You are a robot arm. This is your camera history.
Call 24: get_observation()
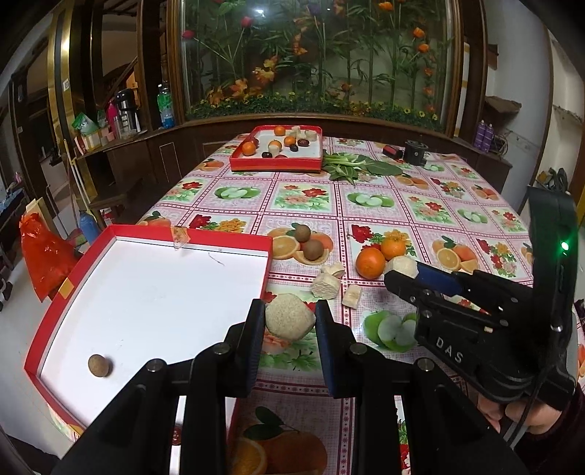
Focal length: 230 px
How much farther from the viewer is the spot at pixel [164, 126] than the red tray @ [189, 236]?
92.7 cm.

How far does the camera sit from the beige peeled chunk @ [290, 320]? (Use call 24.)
11.1 cm.

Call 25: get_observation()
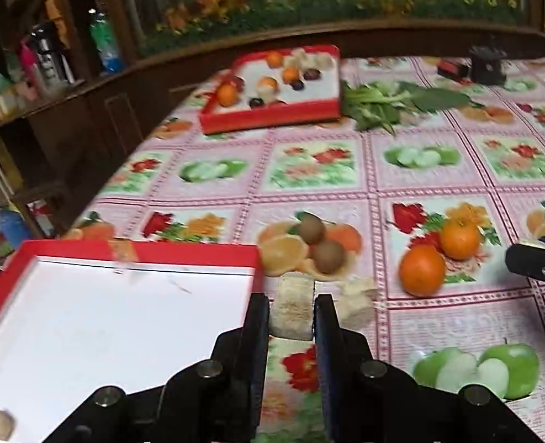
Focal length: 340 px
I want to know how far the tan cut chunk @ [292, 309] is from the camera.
12.6 cm.

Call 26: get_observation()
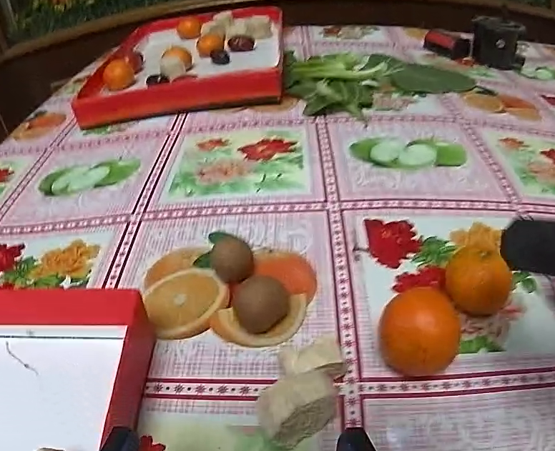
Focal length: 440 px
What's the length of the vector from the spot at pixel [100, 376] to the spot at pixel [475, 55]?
55.9 cm.

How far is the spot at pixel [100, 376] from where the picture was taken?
16.8 cm.

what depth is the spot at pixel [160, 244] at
24.7 cm.

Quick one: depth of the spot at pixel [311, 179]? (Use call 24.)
44.7 cm.

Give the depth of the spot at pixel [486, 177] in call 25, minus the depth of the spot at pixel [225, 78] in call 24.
-80.2 cm.

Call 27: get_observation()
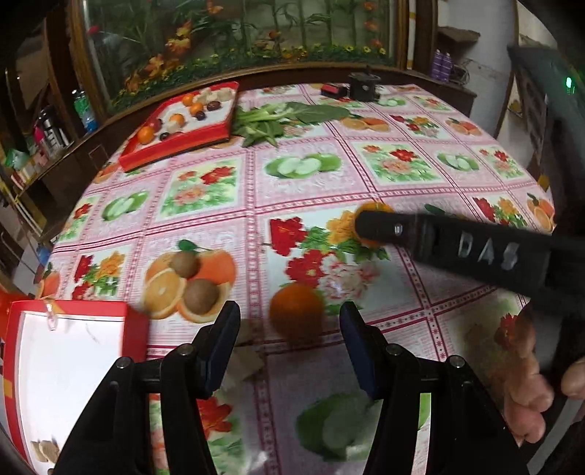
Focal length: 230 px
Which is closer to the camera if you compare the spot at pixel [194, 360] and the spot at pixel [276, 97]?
The spot at pixel [194, 360].

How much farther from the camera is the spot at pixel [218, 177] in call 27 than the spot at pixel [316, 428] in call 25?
8.2 cm.

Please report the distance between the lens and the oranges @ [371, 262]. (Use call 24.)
23.3 cm.

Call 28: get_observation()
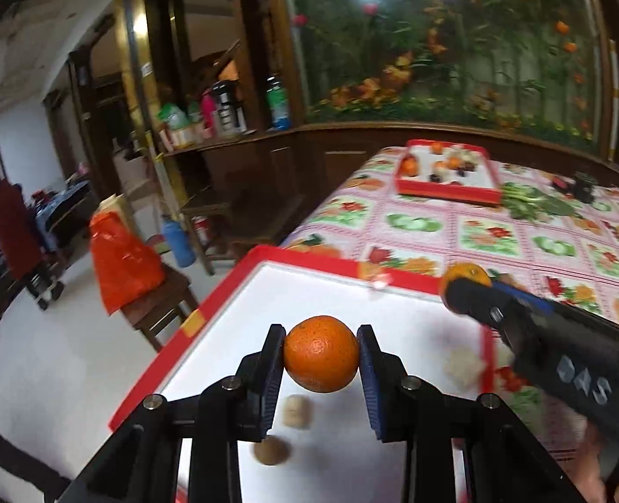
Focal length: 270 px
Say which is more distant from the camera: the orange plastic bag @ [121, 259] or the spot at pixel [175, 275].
The spot at pixel [175, 275].

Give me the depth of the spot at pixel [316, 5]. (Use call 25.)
115.1 cm.

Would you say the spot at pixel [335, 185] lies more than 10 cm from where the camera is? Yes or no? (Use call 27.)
Yes.

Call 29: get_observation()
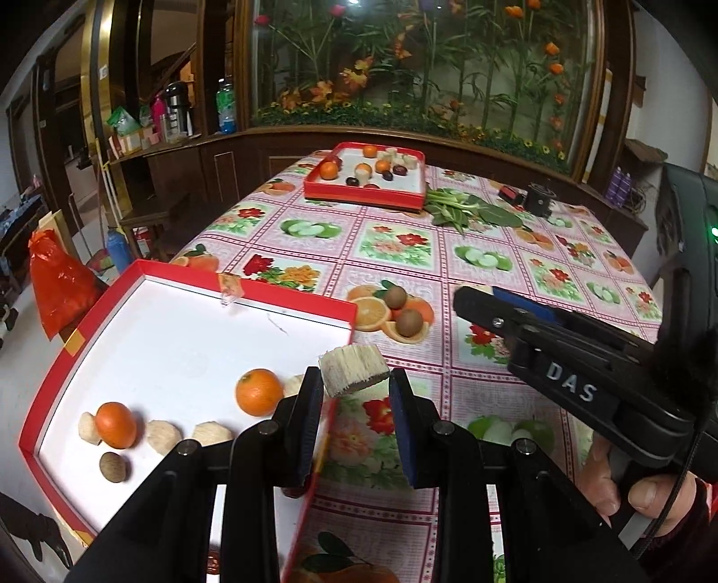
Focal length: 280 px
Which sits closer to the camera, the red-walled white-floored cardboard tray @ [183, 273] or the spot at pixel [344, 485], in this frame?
The spot at pixel [344, 485].

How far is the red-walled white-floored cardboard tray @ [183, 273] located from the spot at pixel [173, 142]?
146.7 cm.

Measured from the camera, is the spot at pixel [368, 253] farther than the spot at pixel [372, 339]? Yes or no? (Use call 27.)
Yes.

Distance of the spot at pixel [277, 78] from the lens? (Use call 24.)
110.2 cm.

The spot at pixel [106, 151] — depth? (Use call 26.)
35.6 cm.

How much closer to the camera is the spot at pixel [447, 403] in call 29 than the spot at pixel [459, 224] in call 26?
4.6 cm.

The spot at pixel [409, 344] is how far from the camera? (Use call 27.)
12.5 cm.

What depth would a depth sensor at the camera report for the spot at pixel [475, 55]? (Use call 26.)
50.8 cm.

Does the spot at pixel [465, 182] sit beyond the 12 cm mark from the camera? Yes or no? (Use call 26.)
Yes.

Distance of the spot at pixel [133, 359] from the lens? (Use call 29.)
18.7 cm.

